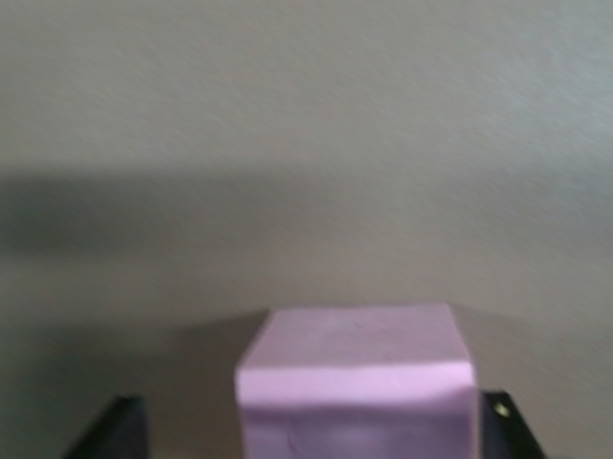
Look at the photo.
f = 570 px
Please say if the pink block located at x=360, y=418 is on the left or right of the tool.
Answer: right
